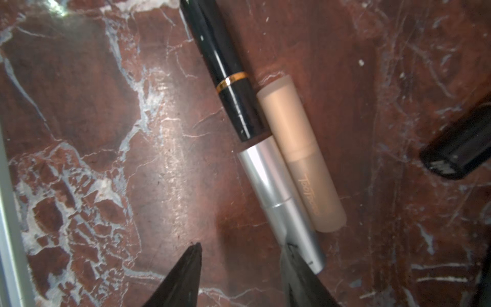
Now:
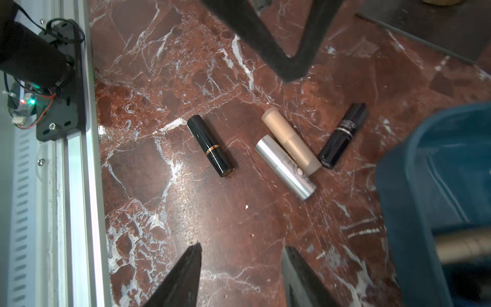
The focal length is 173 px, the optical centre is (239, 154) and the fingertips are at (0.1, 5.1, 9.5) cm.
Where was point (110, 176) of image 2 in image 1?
[10, 85]
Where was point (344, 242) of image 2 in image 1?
[409, 286]
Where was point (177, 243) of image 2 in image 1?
[143, 234]
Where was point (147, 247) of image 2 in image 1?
[91, 228]
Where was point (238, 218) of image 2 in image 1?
[253, 218]
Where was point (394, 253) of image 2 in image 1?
out of view
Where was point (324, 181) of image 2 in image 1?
[415, 191]
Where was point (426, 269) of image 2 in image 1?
out of view
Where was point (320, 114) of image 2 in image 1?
[460, 62]
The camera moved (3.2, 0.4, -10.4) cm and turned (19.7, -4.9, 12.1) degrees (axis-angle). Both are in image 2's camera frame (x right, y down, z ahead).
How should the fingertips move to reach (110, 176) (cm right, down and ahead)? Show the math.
Match in image 1: (10, 85)
Lens distortion: small
Corrected for the turn = (10, 85) rotated by (-19.7, 4.9, -12.1) degrees = (49, 192)
Parallax in x = 49 − 110 = -61 px
Pixels from centre = 49 − 239 = -190 px
Depth = (focal length × move right − pixels from centre × move ahead) ÷ parallax = (173 × 3.2 − (-190) × (-10.4)) ÷ (-61) = (553.6 − 1976) ÷ (-61) = -1422.4 ÷ (-61) = 23.3 cm
Right of the camera ≈ -17.4 cm
Down from the camera ≈ 2.8 cm
From the fingertips = (right, down, depth) − fingertips = (-17.4, 2.8, 23.3) − (0.1, 5.1, 9.5) = (-17.5, -2.3, 13.8) cm
Is that point where the fingertips would close? no
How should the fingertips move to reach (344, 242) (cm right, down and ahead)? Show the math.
Match in image 1: (409, 286)
Lens distortion: small
Corrected for the turn = (409, 286) rotated by (-19.7, 4.9, -12.1) degrees = (575, 377)
Parallax in x = 575 − 344 = 231 px
Pixels from centre = 575 − 239 = 336 px
Depth = (focal length × move right − pixels from centre × move ahead) ÷ parallax = (173 × 3.2 − 336 × (-10.4)) ÷ 231 = (553.6 − (-3494.4)) ÷ 231 = 4048 ÷ 231 = 17.5 cm
Right of the camera ≈ 10.7 cm
Down from the camera ≈ 8.3 cm
From the fingertips = (right, down, depth) − fingertips = (10.7, 8.3, 17.5) − (0.1, 5.1, 9.5) = (10.6, 3.2, 8.0) cm
Is that point where the fingertips would close? no
